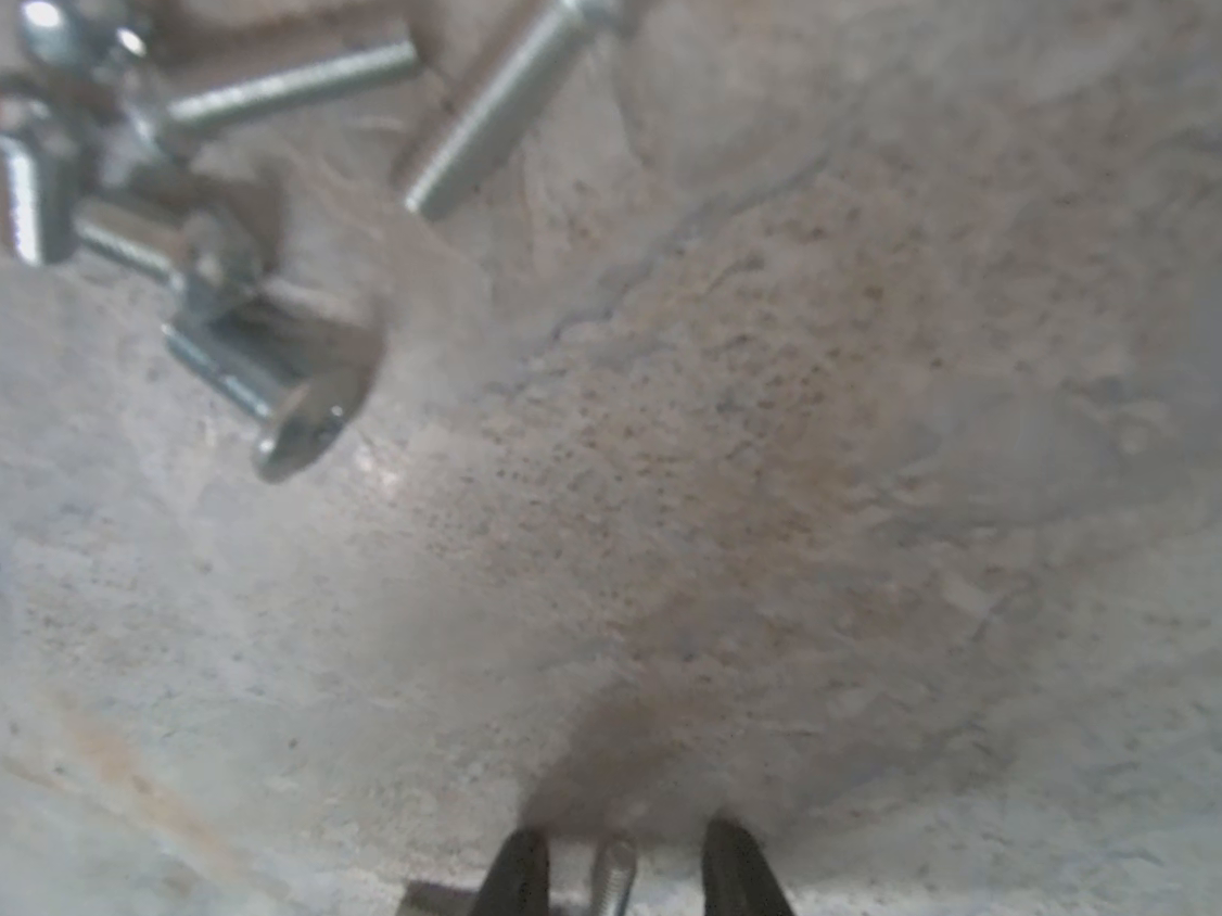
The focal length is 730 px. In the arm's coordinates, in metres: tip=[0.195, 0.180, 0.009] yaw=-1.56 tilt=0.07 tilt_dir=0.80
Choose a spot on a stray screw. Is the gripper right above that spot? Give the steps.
Stray screw: pixel (195, 251)
Going straight down, the gripper lands at: (629, 854)
Offset right in the picture ~ -0.036 m
Offset up in the picture ~ 0.074 m
Picture right, in the arm's axes = (cos(yaw), sin(yaw)) = (cos(-1.56), sin(-1.56)) = (0.011, -1.000)
Picture up, in the arm's axes = (-sin(yaw), cos(yaw)) = (1.000, 0.011)
Move = offset right * picture right + offset up * picture up = -0.036 * (0.011, -1.000) + 0.074 * (1.000, 0.011) = (0.074, 0.037) m
New position = tip + move = (0.195, 0.180) + (0.074, 0.037) = (0.269, 0.217) m
Length of the move = sqrt(0.074**2 + 0.037**2) = 0.083 m
Lined up (within 0.02 m)? 0.083 >= 0.02, so no
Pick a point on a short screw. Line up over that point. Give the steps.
Short screw: pixel (355, 51)
Going straight down, the gripper lands at: (629, 854)
Offset right in the picture ~ -0.022 m
Offset up in the picture ~ 0.088 m
Picture right, in the arm's axes = (cos(yaw), sin(yaw)) = (cos(-1.56), sin(-1.56)) = (0.011, -1.000)
Picture up, in the arm's axes = (-sin(yaw), cos(yaw)) = (1.000, 0.011)
Move = offset right * picture right + offset up * picture up = -0.022 * (0.011, -1.000) + 0.088 * (1.000, 0.011) = (0.088, 0.023) m
New position = tip + move = (0.195, 0.180) + (0.088, 0.023) = (0.283, 0.203) m
Length of the move = sqrt(0.088**2 + 0.023**2) = 0.091 m
Lined up before moving (within 0.02 m)? 0.091 >= 0.02, so no
